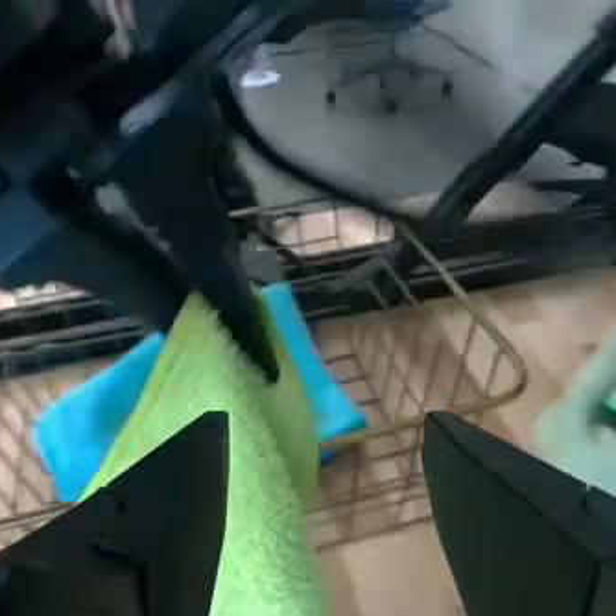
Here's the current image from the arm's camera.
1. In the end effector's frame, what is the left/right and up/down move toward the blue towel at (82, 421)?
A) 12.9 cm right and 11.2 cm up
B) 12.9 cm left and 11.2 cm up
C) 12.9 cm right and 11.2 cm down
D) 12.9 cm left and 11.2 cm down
D
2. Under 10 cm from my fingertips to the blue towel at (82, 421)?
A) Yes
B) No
B
